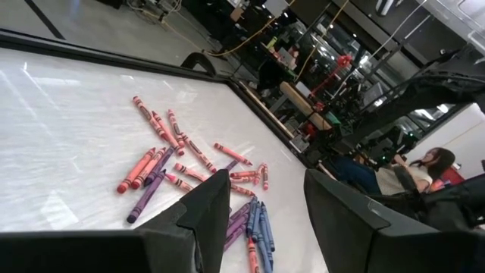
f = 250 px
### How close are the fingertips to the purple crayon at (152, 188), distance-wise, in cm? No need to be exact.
Something like 20 centimeters.

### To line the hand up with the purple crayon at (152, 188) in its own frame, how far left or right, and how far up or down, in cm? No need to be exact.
Go 11 centimeters left and 9 centimeters down.

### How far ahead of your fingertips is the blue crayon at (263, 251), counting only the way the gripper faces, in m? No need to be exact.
Roughly 0.14 meters.

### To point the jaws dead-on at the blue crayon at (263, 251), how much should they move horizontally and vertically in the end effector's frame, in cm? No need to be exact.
The gripper should go 1 centimeter right and 18 centimeters down.

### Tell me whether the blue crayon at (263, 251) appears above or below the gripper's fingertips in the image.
In the image, the blue crayon at (263, 251) is below the gripper's fingertips.

